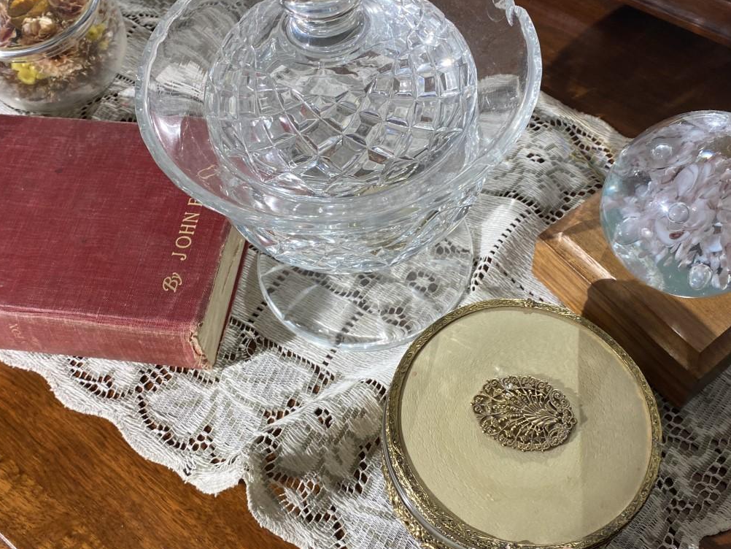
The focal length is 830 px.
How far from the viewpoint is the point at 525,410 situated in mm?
390

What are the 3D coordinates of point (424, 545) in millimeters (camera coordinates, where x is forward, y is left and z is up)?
(415, -29, -135)

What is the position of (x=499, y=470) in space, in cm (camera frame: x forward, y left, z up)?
(38, -6, -9)

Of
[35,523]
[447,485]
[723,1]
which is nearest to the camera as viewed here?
[447,485]

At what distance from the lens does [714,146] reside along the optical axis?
1.33 feet

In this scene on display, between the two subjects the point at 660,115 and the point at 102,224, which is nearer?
the point at 102,224

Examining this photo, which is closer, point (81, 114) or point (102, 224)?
point (102, 224)

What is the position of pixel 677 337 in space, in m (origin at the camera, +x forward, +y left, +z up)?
(0.42, -0.16, -0.03)

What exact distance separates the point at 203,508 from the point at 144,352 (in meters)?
0.09

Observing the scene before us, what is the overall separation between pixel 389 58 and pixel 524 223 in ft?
0.51

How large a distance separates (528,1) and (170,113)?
32 centimetres

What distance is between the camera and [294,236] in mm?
399

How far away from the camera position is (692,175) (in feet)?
1.30

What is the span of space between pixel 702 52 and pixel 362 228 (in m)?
0.34

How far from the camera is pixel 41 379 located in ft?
1.62

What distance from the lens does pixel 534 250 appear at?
0.50 meters

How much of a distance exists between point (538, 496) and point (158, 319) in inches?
8.4

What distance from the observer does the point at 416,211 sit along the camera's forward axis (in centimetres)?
38

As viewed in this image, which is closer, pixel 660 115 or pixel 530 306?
pixel 530 306

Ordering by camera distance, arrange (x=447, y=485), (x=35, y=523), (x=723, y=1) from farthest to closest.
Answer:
(x=723, y=1) > (x=35, y=523) > (x=447, y=485)

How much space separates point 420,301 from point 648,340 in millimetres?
140

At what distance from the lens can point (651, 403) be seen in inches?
15.6

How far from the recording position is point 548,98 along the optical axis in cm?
57
